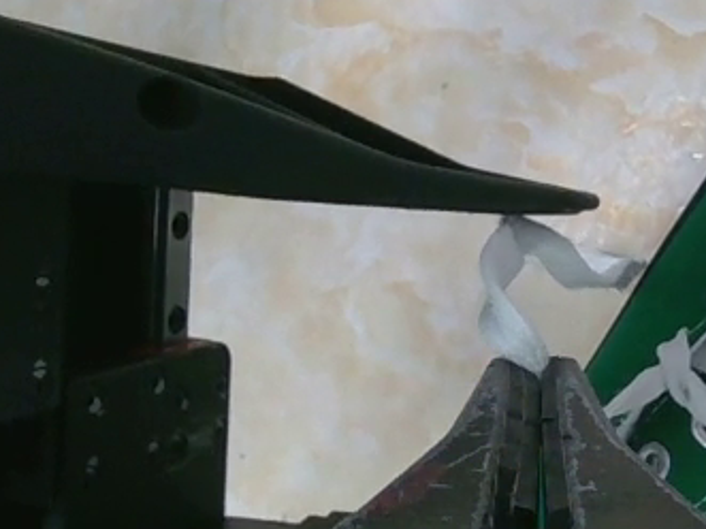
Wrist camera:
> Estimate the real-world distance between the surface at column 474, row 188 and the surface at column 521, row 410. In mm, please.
53
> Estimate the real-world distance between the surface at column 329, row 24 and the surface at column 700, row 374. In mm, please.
230
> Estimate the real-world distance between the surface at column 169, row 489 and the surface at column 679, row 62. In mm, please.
184
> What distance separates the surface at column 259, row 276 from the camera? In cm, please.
38.6
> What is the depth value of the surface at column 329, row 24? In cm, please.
37.0
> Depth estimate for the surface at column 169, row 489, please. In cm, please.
19.1
